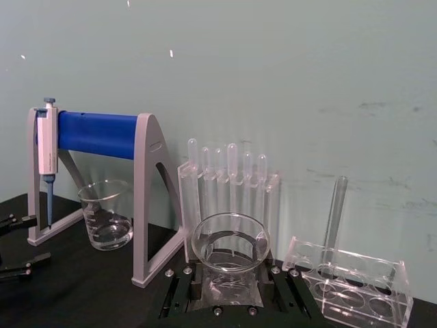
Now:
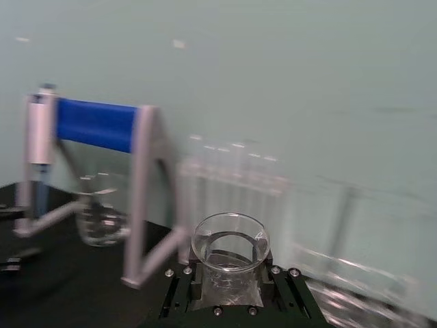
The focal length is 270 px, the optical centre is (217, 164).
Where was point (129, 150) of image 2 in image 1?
[130, 157]
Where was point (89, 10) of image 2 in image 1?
[86, 26]
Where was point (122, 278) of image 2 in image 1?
[132, 278]
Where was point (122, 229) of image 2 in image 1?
[128, 232]
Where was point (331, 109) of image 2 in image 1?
[317, 107]
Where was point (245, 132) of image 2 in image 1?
[238, 133]
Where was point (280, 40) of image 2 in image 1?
[266, 45]
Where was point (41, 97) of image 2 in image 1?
[46, 111]
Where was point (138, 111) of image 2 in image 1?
[136, 119]
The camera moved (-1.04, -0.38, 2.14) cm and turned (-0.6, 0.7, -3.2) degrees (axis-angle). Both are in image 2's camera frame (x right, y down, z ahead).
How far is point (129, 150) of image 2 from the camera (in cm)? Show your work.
Same point in image 1: (130, 157)
Lens distortion: small
Without the rotation = (130, 157) rotated by (0.6, -0.7, 3.2) degrees = (127, 149)
Disparity in x = 127 - 129 = -2 px, too small to triangulate
Estimated depth ≈ 40.4 cm
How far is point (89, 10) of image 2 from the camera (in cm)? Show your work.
Same point in image 1: (86, 26)
Lens distortion: small
Without the rotation = (86, 26) rotated by (0.6, -0.7, 3.2) degrees = (89, 14)
Disparity in y = 14 - 10 = 4 px, too small to triangulate
Estimated depth ≈ 48.6 cm
